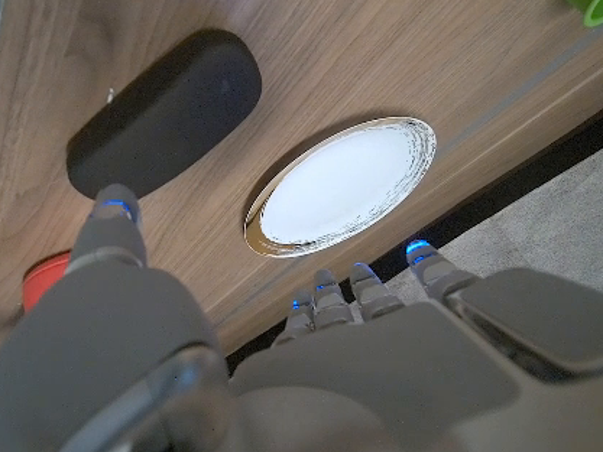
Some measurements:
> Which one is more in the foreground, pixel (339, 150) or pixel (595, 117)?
Pixel (339, 150).
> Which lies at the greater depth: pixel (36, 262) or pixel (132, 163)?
Pixel (36, 262).
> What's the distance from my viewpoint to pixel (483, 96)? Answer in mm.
Roughly 413 mm.
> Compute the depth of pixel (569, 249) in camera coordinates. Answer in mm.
Roughly 559 mm.
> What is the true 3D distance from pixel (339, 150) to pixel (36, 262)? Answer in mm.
Roughly 352 mm.
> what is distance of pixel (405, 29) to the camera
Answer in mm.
Roughly 285 mm.
